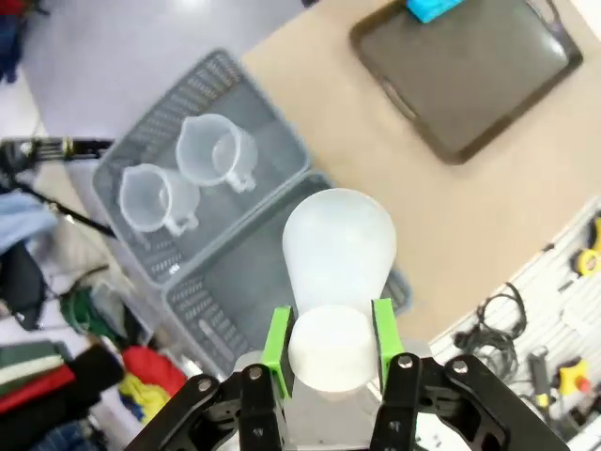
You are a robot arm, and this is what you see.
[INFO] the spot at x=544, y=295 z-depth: 646 mm
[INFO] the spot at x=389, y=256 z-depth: 207 mm
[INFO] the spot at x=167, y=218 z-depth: 481 mm
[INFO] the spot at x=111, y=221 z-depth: 475 mm
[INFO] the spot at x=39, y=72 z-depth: 1616 mm
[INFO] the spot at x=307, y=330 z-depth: 126 mm
